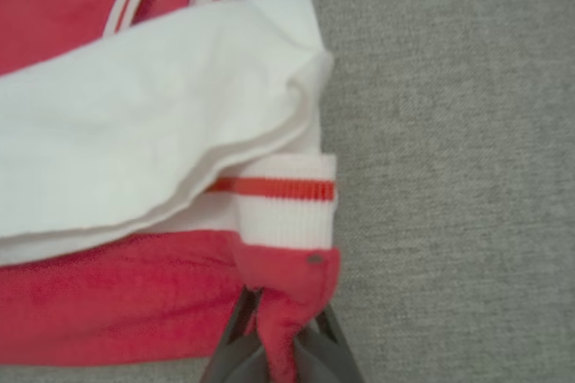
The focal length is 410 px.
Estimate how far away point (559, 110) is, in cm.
11.2
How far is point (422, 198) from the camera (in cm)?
11.1
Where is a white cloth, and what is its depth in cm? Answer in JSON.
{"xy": [42, 164], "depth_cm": 9.9}
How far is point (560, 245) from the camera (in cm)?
10.3
